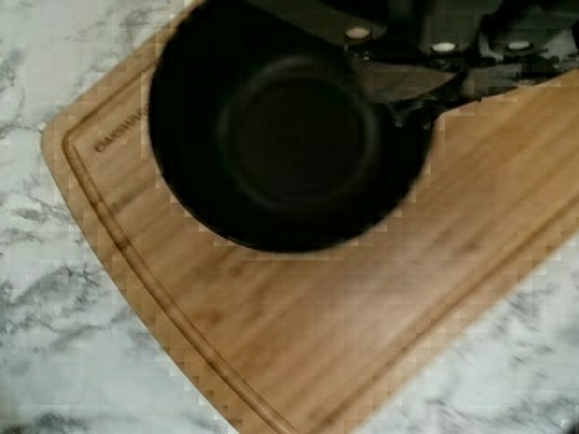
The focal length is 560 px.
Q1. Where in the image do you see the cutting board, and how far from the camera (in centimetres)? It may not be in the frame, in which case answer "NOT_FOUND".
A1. <431, 299>, 36 cm

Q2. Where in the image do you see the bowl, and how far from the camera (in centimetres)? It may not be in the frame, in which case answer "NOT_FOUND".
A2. <286, 136>, 39 cm

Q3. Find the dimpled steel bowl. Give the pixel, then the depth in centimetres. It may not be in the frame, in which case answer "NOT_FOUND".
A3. NOT_FOUND

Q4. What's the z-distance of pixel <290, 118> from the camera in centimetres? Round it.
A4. 39 cm

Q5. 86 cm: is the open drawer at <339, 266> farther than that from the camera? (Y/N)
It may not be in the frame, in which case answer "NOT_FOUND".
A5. NOT_FOUND

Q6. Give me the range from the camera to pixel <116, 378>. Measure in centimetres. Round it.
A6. 39 cm

